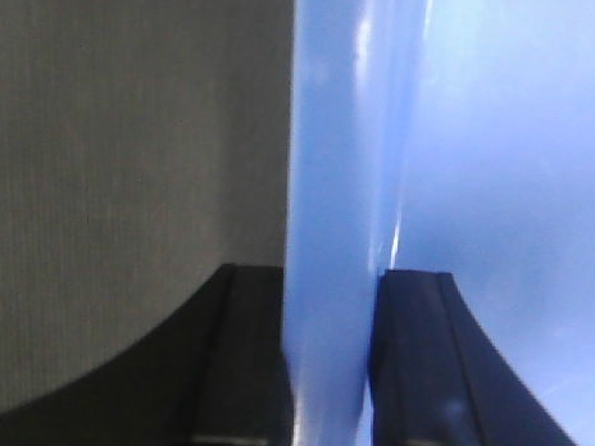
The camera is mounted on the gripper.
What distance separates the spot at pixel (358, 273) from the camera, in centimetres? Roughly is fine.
approx. 10 cm
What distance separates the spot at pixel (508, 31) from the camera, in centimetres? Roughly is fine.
approx. 12 cm
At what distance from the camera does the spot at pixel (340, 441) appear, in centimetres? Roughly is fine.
approx. 10 cm
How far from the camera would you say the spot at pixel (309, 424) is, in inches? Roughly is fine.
approx. 4 in
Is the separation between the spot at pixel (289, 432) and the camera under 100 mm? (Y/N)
Y
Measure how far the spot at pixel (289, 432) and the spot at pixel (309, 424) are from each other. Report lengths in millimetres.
approx. 13 mm
